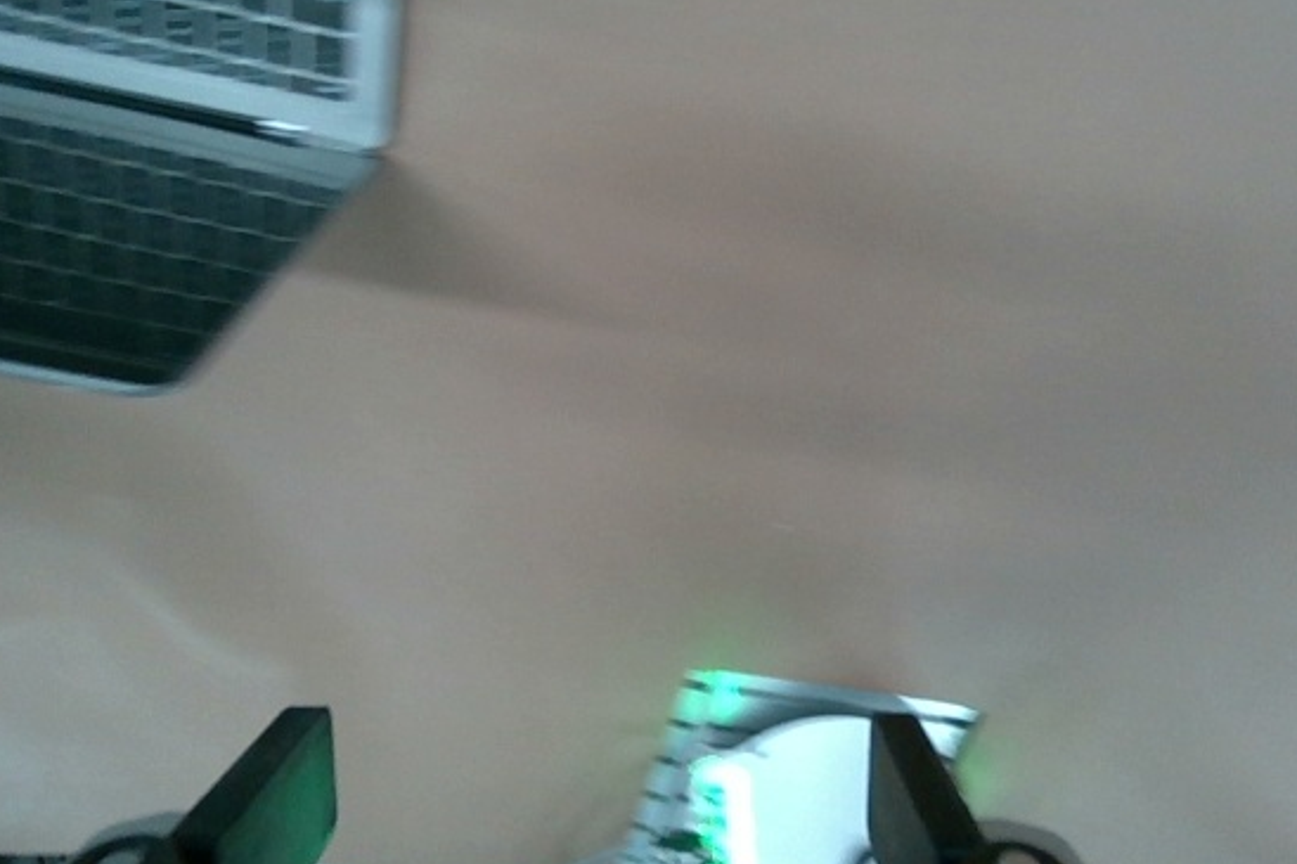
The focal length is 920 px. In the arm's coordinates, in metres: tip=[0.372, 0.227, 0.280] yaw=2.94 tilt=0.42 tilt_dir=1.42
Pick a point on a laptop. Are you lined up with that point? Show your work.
Laptop: at (157, 10)
Where the gripper would land: (624, 207)
Gap right in the image ≈ -0.178 m
Gap up in the image ≈ 0.087 m
Image right, in the arm's axes = (cos(yaw), sin(yaw)) = (cos(2.94), sin(2.94)) = (-0.980, 0.200)
Image up, in the arm's axes = (-sin(yaw), cos(yaw)) = (-0.200, -0.980)
Move = gap right × image right + gap up × image up = -0.178 × (-0.980, 0.200) + 0.087 × (-0.200, -0.980) = (0.157, -0.121) m
Target = tip + move = (0.372, 0.227) + (0.157, -0.121) = (0.529, 0.106) m
Length of the move = √(0.157² + (-0.121)²) = 0.198 m
Lined up (within 0.02 m)? 0.198 ≥ 0.02, so no
